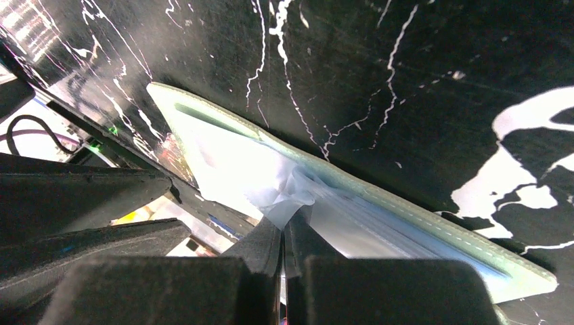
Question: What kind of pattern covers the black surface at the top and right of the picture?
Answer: It has irregular white veins and patches, like marble.

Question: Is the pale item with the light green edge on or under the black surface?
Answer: On

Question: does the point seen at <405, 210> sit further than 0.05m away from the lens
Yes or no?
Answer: yes

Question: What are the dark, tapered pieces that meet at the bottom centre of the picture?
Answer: They are the fingertips of a gripper.

